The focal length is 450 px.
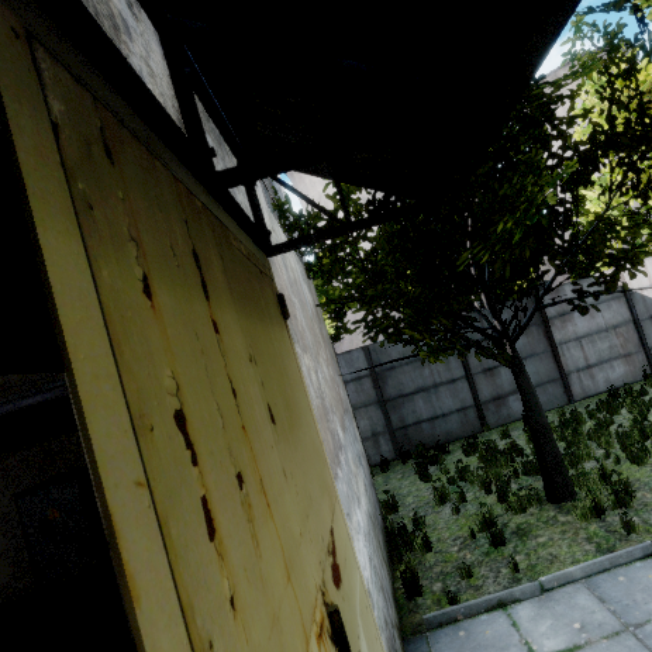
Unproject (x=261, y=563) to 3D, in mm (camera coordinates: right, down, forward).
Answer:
(-191, 721, 1398)

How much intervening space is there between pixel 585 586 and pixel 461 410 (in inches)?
352

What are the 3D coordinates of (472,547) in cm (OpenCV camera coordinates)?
(235, 354, 704)

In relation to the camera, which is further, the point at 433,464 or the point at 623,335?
the point at 623,335

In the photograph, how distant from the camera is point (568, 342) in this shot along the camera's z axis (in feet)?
45.7

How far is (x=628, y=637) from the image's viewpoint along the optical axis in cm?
421

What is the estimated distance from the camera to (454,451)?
12.9 m

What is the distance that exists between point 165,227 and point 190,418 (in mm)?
637

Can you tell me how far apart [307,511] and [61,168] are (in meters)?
1.84

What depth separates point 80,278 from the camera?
3.01ft

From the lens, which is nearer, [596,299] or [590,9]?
[596,299]

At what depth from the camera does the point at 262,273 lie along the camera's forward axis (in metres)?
3.17

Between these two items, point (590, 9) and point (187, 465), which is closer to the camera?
point (187, 465)

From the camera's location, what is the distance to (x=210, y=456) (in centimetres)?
127

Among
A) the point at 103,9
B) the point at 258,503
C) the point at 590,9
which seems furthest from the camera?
the point at 590,9

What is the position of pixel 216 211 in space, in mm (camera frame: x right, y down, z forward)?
(-538, -568, 2302)

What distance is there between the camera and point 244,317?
2196 mm

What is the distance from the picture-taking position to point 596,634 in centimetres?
439

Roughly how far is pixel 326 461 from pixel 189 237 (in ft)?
7.31

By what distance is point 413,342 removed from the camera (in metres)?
9.36

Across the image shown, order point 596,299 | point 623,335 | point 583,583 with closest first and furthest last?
point 583,583
point 596,299
point 623,335

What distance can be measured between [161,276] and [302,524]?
1320 mm

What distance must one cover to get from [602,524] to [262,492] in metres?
6.80
